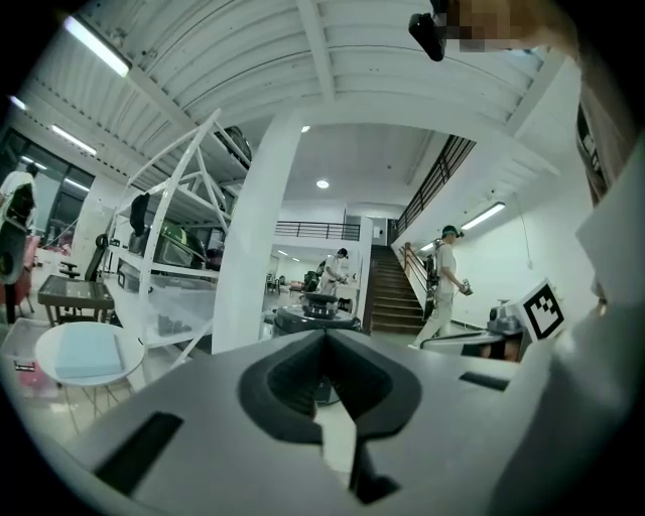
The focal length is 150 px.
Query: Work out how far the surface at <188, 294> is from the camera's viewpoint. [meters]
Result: 0.772
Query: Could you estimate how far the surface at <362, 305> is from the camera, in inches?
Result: 100.8
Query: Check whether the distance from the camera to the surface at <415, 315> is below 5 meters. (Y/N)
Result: Y
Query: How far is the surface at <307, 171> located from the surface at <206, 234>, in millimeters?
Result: 5359
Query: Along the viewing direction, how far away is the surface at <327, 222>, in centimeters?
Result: 742.1
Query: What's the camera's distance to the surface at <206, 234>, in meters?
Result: 5.678
